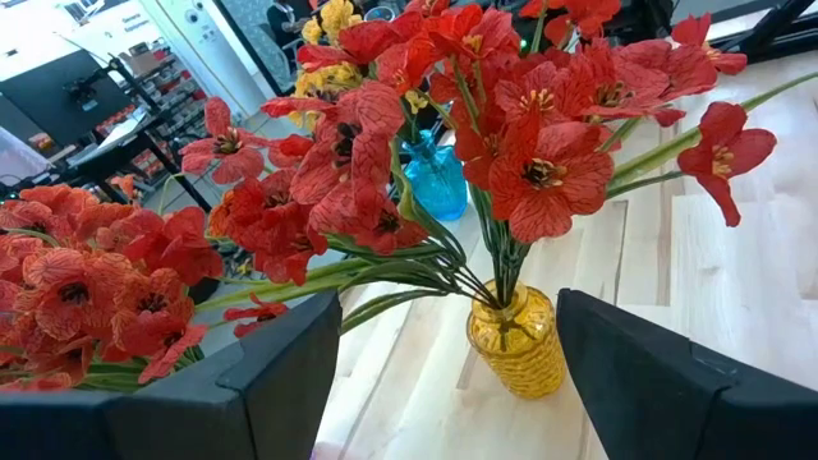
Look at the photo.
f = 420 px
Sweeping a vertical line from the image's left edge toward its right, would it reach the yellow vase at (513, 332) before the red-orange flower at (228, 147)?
no
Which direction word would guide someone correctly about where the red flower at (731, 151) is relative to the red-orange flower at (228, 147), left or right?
right
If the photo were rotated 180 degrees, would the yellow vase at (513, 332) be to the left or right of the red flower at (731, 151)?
right
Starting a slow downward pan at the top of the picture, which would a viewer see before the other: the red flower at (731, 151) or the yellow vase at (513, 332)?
the red flower
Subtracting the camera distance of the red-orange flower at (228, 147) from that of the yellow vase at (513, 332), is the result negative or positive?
positive
